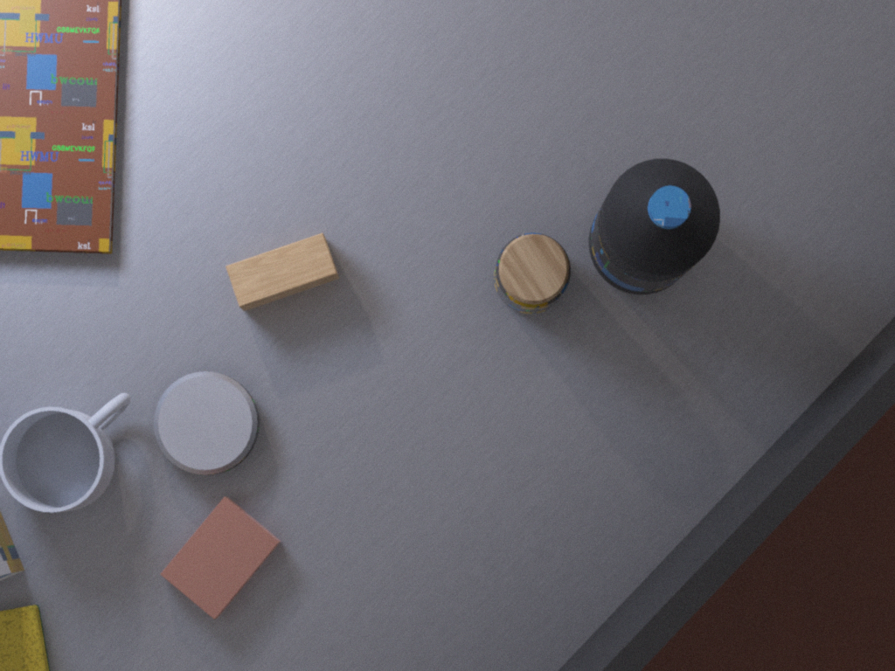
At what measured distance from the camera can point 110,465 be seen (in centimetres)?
237.7

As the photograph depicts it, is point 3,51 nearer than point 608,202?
No

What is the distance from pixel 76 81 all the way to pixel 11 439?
30.2 cm

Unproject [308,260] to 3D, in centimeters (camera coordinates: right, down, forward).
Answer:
(-11.3, -6.1, 236.0)

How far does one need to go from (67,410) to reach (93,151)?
22.3 cm

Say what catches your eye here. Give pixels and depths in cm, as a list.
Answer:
- jar (531,273): 230.7 cm

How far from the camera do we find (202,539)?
7.782ft

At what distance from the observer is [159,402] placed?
237.7 centimetres

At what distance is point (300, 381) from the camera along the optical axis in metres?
2.410

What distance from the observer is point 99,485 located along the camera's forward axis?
7.684 ft

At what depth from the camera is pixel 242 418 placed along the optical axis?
7.787 feet

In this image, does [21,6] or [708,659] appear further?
[708,659]

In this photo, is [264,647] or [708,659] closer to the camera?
[264,647]

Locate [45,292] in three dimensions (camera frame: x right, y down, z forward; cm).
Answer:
(-33.5, -3.6, 241.4)

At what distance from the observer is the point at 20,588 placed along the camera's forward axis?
2401 millimetres

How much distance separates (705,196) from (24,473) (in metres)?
0.632

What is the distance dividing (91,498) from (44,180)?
267mm

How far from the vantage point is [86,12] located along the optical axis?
2.402 metres
